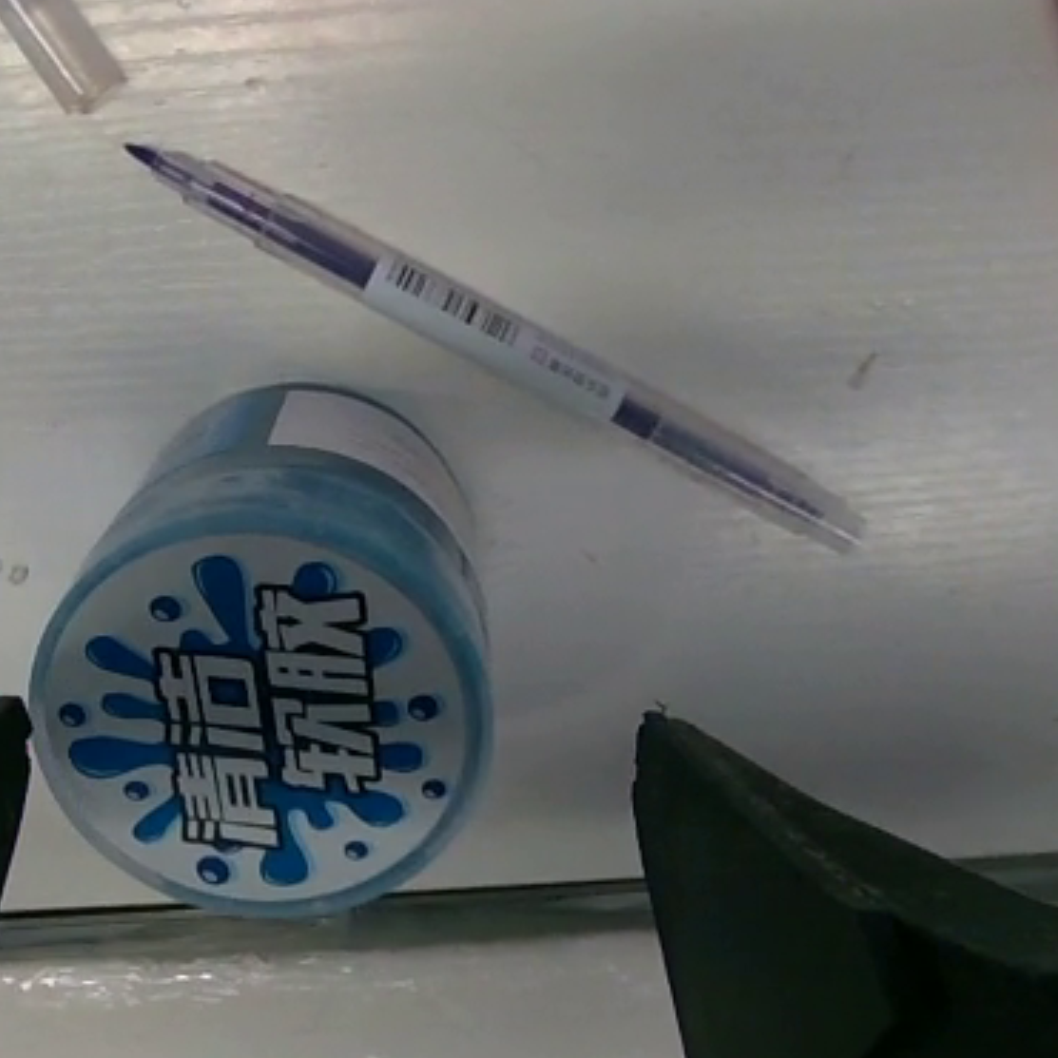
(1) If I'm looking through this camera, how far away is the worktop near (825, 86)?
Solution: Its depth is about 179mm.
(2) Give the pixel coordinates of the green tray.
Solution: I'd need a view that shows the green tray, and this one doesn't.
